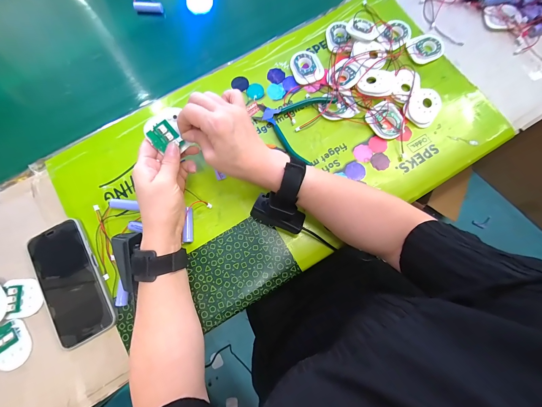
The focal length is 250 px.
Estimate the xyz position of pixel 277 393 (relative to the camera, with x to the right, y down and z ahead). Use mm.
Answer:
(6, 176, 230)

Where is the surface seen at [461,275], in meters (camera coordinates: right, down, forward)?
(0.176, 0.066, 0.229)

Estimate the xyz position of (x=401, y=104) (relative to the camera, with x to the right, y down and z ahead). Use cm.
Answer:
(20.3, -15.4, 38.6)

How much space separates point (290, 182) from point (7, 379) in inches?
17.32

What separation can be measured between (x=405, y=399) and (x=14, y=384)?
45.6 cm

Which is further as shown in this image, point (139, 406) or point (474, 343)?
point (139, 406)

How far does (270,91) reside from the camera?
1.323ft

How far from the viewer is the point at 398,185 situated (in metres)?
0.369

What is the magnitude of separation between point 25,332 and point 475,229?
1482 millimetres

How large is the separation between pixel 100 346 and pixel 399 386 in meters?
0.353

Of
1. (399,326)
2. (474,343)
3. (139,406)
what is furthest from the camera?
(139,406)

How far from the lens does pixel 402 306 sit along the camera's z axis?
236mm

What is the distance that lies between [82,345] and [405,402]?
1.230ft

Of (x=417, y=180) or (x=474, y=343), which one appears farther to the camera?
(x=417, y=180)

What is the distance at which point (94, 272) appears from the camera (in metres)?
0.338

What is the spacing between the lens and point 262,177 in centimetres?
29.1

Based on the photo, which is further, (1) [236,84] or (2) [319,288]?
(2) [319,288]

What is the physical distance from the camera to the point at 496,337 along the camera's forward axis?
0.556 ft

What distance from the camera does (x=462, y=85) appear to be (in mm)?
394

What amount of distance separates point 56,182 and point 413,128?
0.548m

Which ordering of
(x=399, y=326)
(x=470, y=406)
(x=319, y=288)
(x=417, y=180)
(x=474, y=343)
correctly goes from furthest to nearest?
(x=319, y=288) > (x=417, y=180) > (x=399, y=326) > (x=474, y=343) > (x=470, y=406)

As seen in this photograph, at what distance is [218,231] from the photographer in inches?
14.13

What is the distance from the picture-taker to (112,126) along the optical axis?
38.8cm
